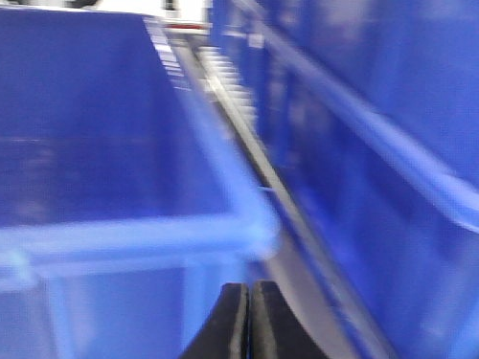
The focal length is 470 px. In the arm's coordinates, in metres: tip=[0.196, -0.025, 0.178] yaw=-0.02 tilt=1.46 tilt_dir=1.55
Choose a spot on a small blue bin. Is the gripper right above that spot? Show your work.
Small blue bin: pixel (102, 202)
Going straight down, the gripper lands: below the image
Error right in the image ≈ -0.147 m
Error up in the image ≈ 0.379 m
Image right, in the arm's axes = (cos(yaw), sin(yaw)) = (cos(-0.02), sin(-0.02)) = (1.000, -0.020)
Image up, in the arm's axes = (-sin(yaw), cos(yaw)) = (0.020, 1.000)
Move = error right · image right + error up · image up = -0.147 · (1.000, -0.020) + 0.379 · (0.020, 1.000) = (-0.139, 0.382) m
New position = tip + move = (0.196, -0.025) + (-0.139, 0.382) = (0.057, 0.357) m
Length of the move = √((-0.139)² + 0.382²) = 0.407 m
Lined up (within 0.02 m)? 0.407 ≥ 0.02, so no
